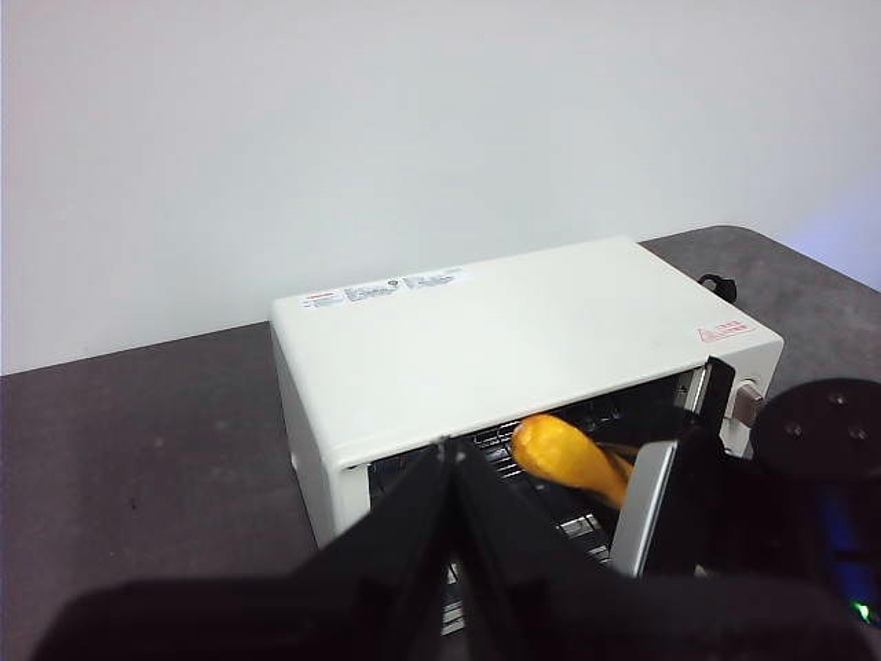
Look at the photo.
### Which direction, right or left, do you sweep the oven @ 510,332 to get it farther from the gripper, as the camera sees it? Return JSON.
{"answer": "right"}

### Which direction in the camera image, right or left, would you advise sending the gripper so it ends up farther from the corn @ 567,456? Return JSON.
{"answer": "left"}

